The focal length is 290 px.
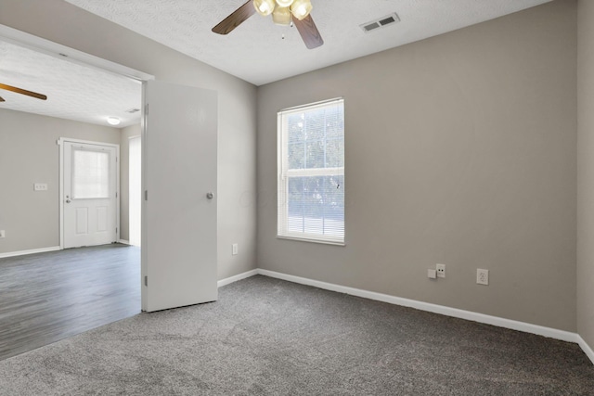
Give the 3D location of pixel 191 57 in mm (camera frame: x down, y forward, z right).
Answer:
(-1496, 3127, -1124)

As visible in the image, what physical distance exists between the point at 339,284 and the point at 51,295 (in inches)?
122

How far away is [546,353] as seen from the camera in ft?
6.57

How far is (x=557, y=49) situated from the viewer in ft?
7.23

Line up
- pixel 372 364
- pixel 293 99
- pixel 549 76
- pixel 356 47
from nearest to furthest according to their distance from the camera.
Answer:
1. pixel 372 364
2. pixel 549 76
3. pixel 356 47
4. pixel 293 99

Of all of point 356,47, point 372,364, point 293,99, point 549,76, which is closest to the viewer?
point 372,364

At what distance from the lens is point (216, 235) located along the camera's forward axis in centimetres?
305

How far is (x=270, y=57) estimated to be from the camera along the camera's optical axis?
3.10 m

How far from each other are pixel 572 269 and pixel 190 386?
2.74 meters

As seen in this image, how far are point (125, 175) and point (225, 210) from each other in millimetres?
4139

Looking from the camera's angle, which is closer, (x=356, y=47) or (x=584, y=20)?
(x=584, y=20)

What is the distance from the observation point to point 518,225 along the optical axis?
2.36 meters

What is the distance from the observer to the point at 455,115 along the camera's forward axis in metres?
2.61

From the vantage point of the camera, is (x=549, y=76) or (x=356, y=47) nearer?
(x=549, y=76)

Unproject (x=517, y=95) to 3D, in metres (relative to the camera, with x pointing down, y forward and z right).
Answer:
(-0.83, 2.36, 1.77)

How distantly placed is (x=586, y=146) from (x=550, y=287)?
106cm

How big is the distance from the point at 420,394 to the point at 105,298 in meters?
3.04

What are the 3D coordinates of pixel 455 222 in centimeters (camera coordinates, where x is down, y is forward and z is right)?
(22, 262, 142)

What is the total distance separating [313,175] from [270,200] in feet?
2.30

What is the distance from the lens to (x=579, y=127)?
6.93 feet

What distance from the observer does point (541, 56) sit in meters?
2.26

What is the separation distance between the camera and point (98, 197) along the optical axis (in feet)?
20.5

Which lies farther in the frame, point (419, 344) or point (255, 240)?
point (255, 240)
